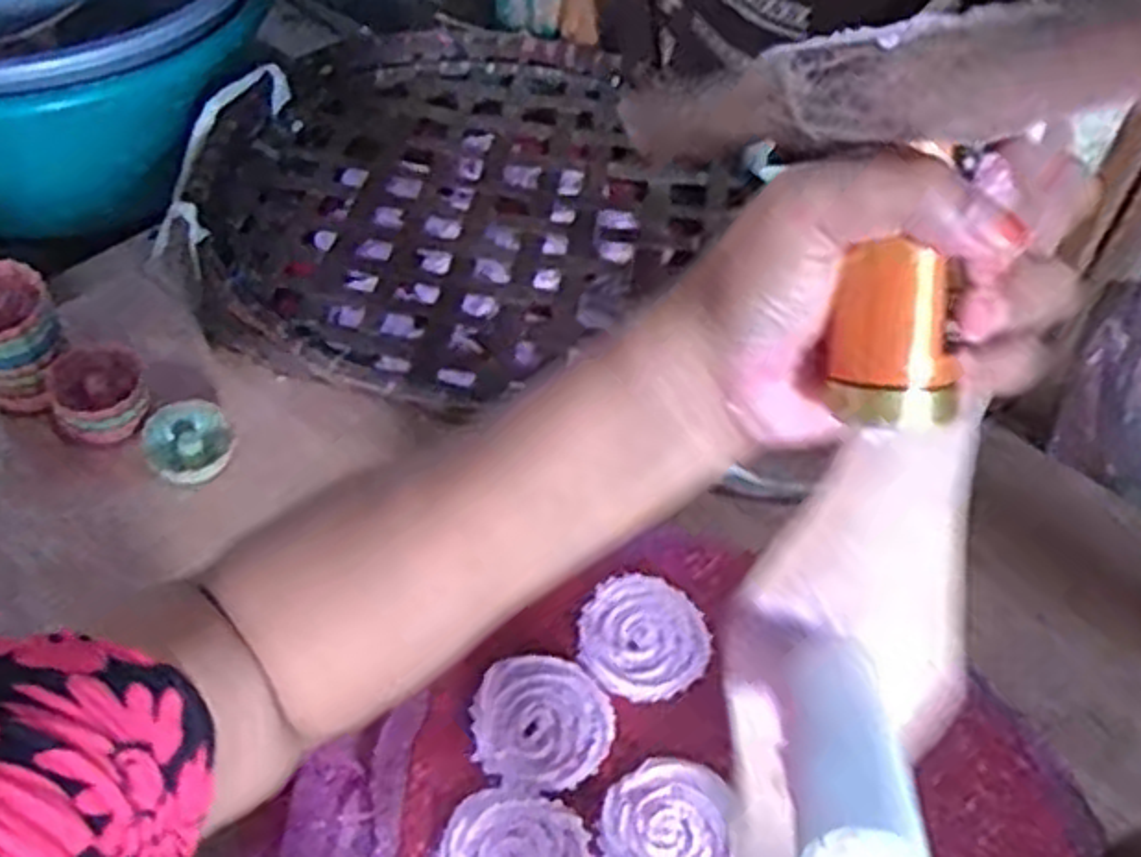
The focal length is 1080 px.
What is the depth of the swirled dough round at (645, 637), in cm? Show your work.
Endpoints: (576, 640), (712, 640)
Real span: about 8.1 cm
Span in pixels = 712 - 576 = 136 px
Depth = focal length * real span / span in pixels = 1080 * 8.1 / 136 = 64.3 cm
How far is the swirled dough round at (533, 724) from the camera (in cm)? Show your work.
Endpoints: (470, 726), (615, 726)
Real span: about 8.1 cm
Span in pixels = 615 - 470 = 145 px
Depth = focal length * real span / span in pixels = 1080 * 8.1 / 145 = 60.3 cm
